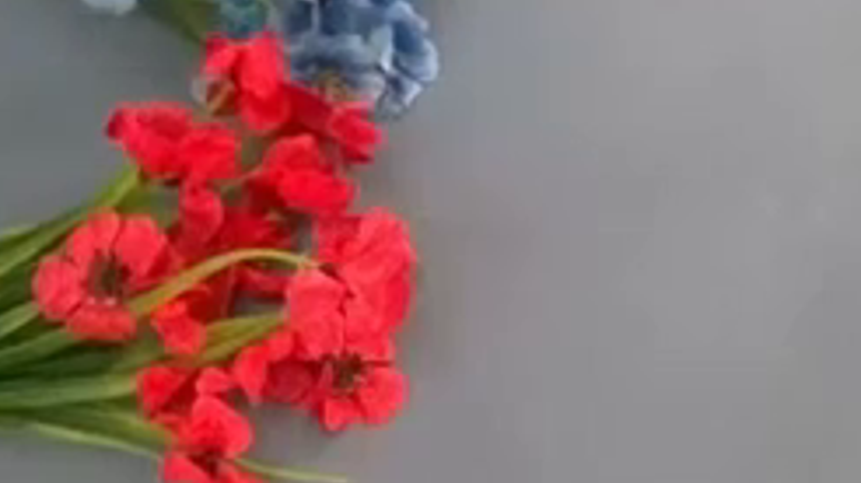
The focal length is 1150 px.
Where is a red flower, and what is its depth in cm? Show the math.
Pixel: (110, 260)
Edge pixels: (70, 329), (131, 219)
Apparent size = sqrt((131 - 70)**2 + (329 - 219)**2) = 126 px
Real size ~ 3.3 cm
Distance from the camera = focal length * real size / apparent size = 1150 * 3.3 / 126 = 30.1 cm
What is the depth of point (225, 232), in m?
0.32
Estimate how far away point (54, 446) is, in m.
0.33
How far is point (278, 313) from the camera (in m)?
0.31
